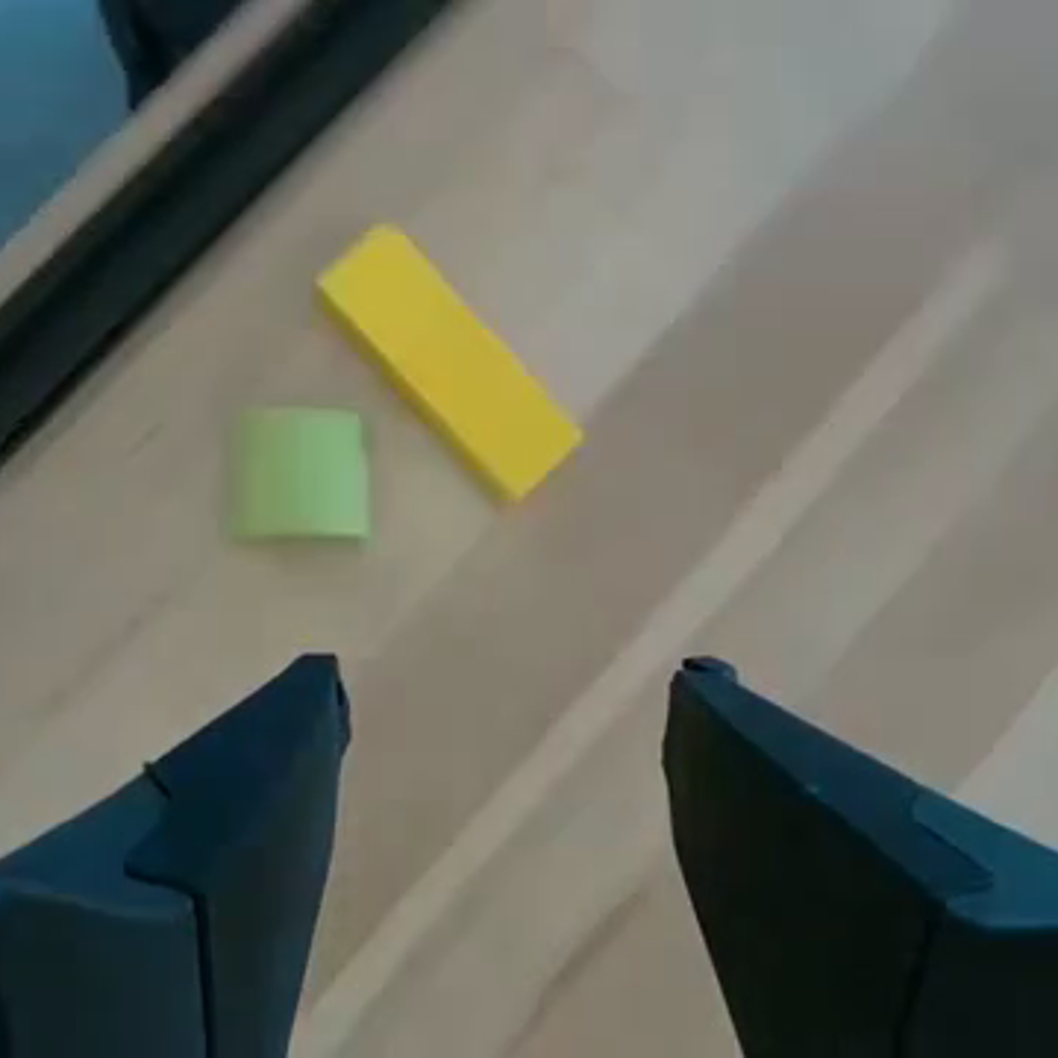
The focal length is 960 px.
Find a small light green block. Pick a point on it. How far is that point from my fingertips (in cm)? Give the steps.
Where the fingertips would meet: at (502, 706), depth ≈ 11.0 cm
Small light green block: at (304, 474), depth ≈ 23.1 cm
Ahead = object depth - fingertip depth = 23.1 - 11.0 = 12.1 cm
Right of the fingertips ≈ -3.7 cm
Down from the fingertips ≈ -3.5 cm
Distance = sqrt(ahead^2 + right^2 + down^2) = sqrt(12.1^2 + (-3.7)^2 + (-3.5)^2) = 13.1 cm
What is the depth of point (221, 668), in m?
0.236
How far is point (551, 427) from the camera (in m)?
0.237
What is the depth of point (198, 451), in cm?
23.8
